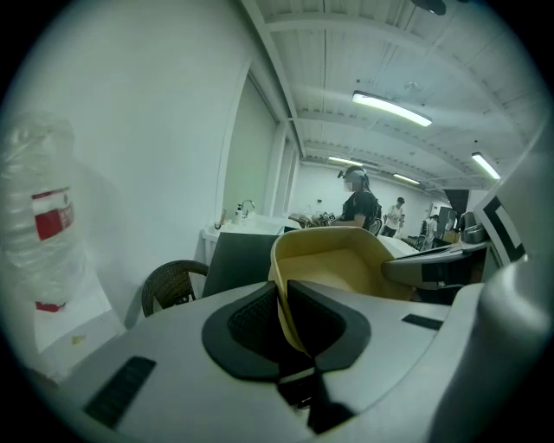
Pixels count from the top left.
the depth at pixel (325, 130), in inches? roughly 107.1 in
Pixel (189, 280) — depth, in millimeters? roughly 729 mm
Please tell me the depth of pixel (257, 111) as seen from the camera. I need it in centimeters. roughly 144.5 cm
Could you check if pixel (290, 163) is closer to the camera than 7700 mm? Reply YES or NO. YES
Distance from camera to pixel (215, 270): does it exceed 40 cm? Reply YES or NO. NO
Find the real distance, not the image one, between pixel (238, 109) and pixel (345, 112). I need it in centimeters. roughly 199.0 cm
